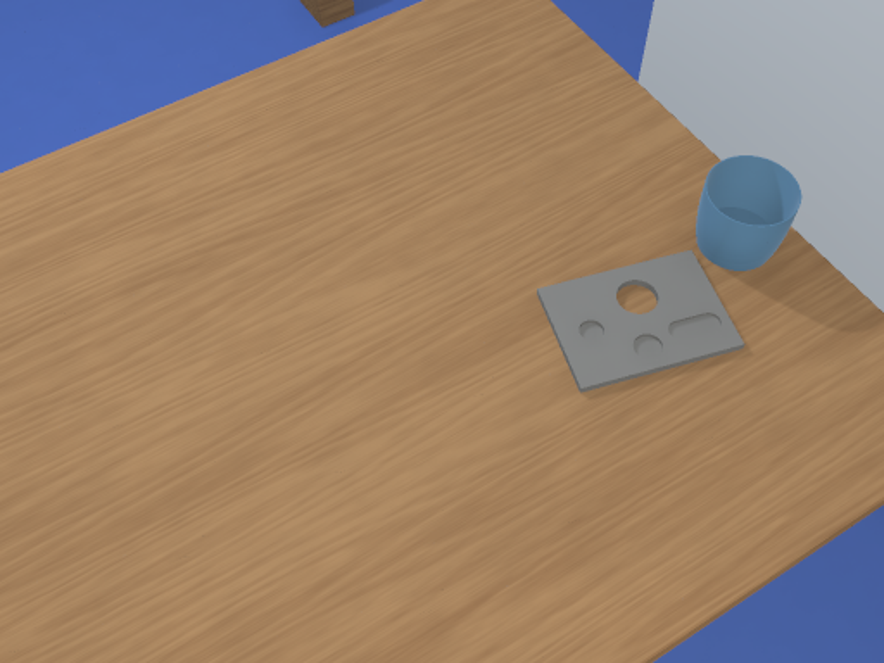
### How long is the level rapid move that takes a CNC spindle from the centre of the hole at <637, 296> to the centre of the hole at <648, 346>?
6 centimeters

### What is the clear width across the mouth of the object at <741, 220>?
9 centimeters

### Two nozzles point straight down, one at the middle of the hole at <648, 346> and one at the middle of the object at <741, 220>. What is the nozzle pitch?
18 centimeters

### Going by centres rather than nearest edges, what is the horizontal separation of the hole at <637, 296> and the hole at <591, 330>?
7 centimeters

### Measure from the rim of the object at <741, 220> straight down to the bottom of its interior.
7 centimeters

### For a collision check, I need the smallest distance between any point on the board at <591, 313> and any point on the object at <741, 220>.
1 centimeter

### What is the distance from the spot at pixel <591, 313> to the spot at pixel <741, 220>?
21 centimeters

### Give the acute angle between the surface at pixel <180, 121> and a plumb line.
90 degrees

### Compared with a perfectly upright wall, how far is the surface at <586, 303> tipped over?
90 degrees

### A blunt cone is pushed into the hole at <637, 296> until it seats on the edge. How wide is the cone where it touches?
4 centimeters

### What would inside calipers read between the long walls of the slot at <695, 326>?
2 centimeters

